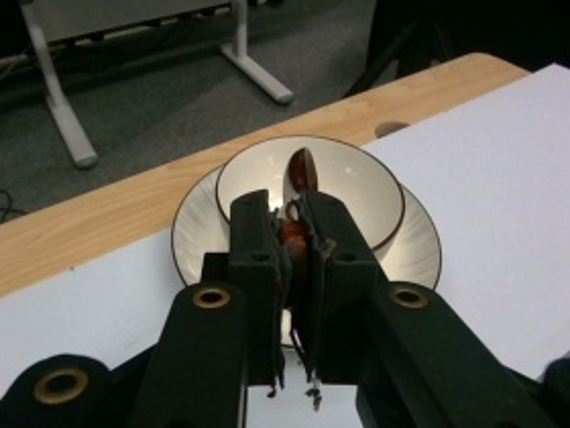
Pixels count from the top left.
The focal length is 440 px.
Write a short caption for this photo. Gripper holding a spoon over tableware
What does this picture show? A black gripper holds a reddish-brown spoon at a cream bowl with a dark rim, which sits on a matching plate on a wooden table partly covered with white sheeting.
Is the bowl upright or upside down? Upright
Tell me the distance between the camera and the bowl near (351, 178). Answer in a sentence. It's about 12.0 inches away.
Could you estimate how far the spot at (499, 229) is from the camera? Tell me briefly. Looks like 14.3 inches.
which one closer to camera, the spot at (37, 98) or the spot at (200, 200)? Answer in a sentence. The spot at (200, 200) is the nearer one.
